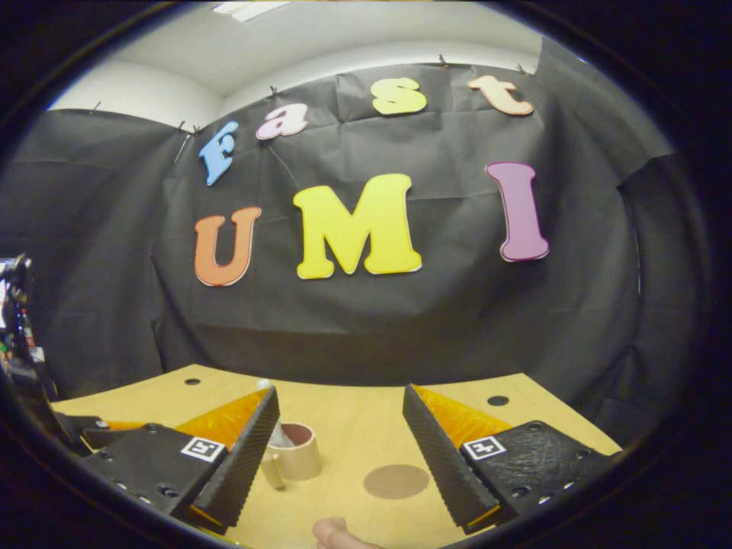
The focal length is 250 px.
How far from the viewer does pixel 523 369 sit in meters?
0.537

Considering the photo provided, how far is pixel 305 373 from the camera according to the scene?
657mm

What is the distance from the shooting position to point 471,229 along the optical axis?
58.3 cm

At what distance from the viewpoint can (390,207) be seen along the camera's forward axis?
66.4 centimetres

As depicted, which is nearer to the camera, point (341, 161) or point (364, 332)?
point (364, 332)

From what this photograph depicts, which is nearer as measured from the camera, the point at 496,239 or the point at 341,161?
the point at 496,239

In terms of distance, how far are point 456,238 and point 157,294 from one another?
49.93 inches

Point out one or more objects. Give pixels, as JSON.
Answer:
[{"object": "cup", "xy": [296, 451]}]

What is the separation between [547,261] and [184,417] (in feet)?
3.306

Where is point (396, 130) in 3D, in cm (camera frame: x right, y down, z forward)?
(11.7, -55.1, 68.7)

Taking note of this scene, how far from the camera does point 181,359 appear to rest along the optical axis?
78.0 cm

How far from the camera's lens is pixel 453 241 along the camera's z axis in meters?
0.603

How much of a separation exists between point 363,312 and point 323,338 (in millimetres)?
142

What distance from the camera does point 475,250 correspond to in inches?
22.77

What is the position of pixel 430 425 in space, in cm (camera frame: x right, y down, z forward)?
(3.3, 8.2, 9.4)

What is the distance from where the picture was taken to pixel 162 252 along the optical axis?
849 mm

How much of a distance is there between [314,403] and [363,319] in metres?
0.285

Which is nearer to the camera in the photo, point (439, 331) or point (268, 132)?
point (439, 331)
